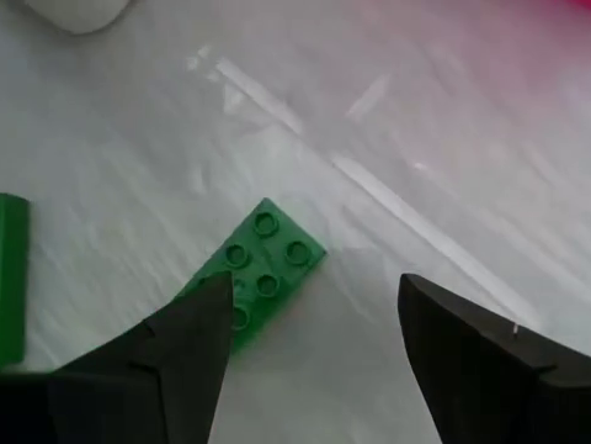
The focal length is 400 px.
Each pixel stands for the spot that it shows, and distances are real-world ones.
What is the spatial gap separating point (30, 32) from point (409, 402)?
0.849ft

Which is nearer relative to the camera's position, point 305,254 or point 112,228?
point 305,254

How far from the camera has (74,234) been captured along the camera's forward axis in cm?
18.6

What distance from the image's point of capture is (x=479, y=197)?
0.17m

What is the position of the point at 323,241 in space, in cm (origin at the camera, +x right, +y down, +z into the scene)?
(1.1, 0.8, 17.0)

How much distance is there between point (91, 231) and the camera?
18.6 centimetres

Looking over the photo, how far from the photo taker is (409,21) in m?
0.18

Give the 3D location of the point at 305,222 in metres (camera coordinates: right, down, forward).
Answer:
(0.004, 0.000, 0.173)

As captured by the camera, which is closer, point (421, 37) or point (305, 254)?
point (305, 254)

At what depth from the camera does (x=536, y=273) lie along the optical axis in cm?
15.8

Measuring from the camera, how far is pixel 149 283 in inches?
7.00

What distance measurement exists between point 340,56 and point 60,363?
18.9 centimetres

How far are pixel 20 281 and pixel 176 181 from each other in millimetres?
85

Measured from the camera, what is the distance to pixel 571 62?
16.8cm

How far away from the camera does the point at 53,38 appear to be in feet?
0.67

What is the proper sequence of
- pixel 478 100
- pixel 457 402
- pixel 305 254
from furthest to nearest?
pixel 478 100 → pixel 305 254 → pixel 457 402

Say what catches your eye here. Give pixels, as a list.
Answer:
- green studded block (256, 274)

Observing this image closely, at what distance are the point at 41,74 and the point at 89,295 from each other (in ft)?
0.39
